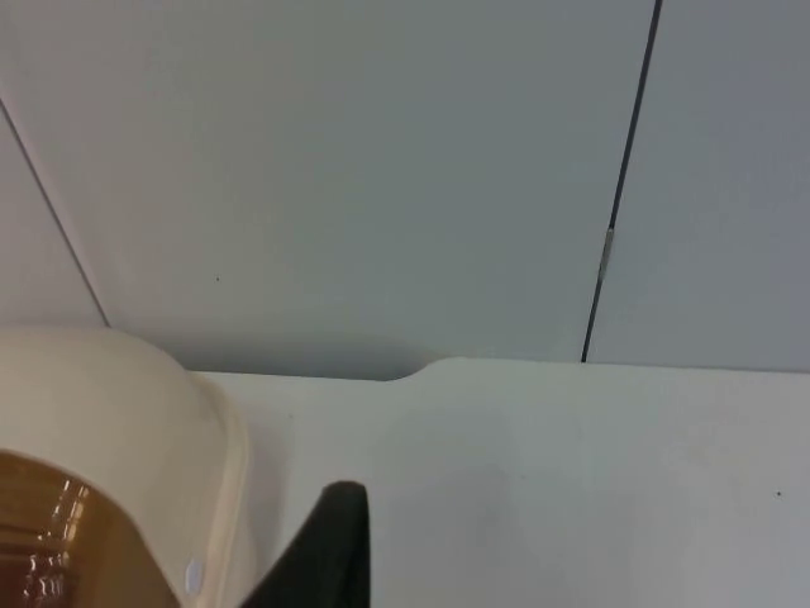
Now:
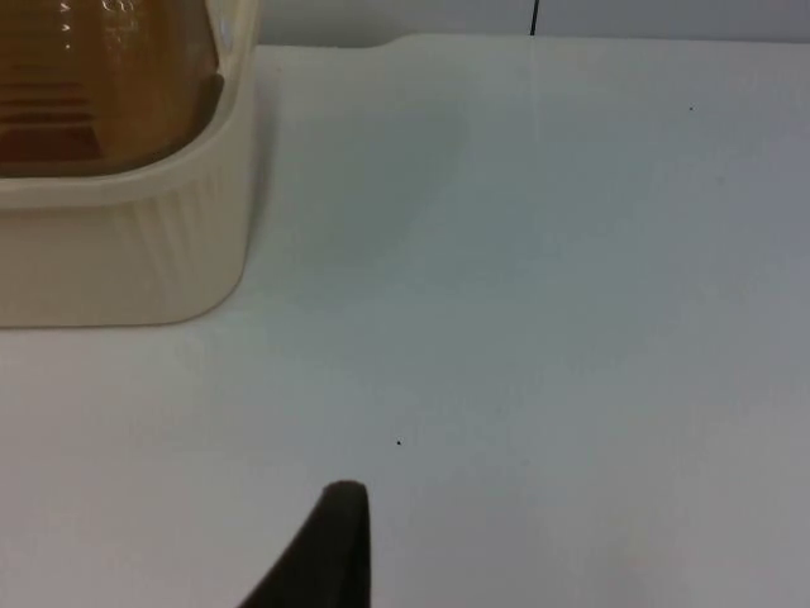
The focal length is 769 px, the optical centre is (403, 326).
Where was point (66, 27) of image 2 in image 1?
out of view
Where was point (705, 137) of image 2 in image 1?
[801, 541]
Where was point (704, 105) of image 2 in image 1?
[797, 483]
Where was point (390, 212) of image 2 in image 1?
out of view
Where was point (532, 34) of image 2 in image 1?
[583, 362]
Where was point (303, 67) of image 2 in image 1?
[317, 411]
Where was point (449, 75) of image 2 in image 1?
[486, 424]
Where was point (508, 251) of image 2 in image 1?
out of view
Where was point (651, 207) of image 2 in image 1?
out of view
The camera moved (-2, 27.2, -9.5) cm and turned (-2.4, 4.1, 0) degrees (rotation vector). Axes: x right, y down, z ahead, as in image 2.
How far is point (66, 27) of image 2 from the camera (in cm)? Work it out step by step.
Match in image 1: out of view, so can't triangulate
Depth ≈ 36.9 cm
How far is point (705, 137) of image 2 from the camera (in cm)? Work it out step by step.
Match in image 1: (801, 541)
Lens distortion: small
With the camera's turn undone = (801, 541) rotated by (2.4, -4.1, 0) degrees = (730, 500)
Parallax in y = 500 - 137 = 363 px
Pixels from centre = 500 - 326 = 174 px
Depth = (focal length · move down - pixels from centre · move ahead) / parallax = (769 · 27.2 - 174 · (-9.5)) / 363 = (20916.8 - (-1653)) / 363 = 22569.8 / 363 = 62.2 cm
